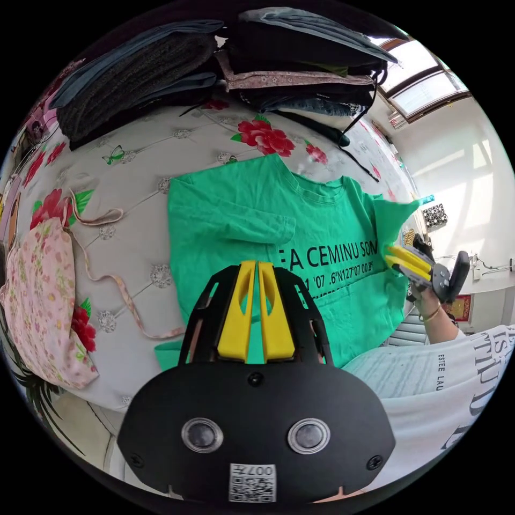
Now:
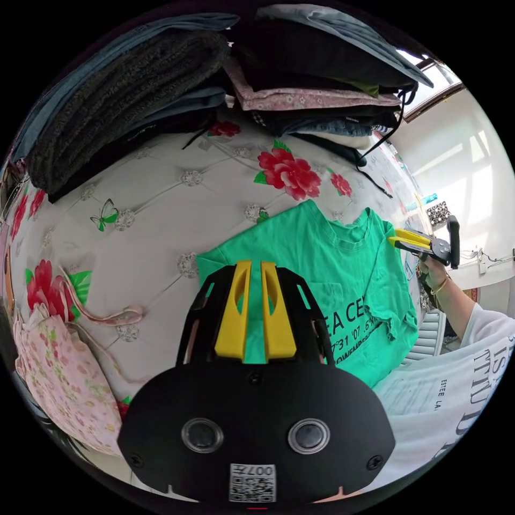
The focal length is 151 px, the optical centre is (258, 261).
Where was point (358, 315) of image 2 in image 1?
[322, 263]
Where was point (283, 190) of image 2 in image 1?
[255, 147]
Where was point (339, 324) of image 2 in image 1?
[298, 264]
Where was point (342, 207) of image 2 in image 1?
[313, 170]
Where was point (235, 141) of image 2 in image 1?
[222, 113]
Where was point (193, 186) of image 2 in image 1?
[182, 139]
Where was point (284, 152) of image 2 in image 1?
[263, 123]
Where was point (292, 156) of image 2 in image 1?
[270, 127]
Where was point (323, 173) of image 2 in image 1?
[299, 142]
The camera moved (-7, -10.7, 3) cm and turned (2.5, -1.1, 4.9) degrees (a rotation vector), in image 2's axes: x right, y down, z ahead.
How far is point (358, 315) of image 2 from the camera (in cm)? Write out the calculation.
Same point in image 1: (322, 263)
Lens distortion: too large to triangulate
Depth by eye ~ 25.8 cm
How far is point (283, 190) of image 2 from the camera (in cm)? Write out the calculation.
Same point in image 1: (255, 147)
Lens distortion: too large to triangulate
Depth by eye ~ 26.0 cm
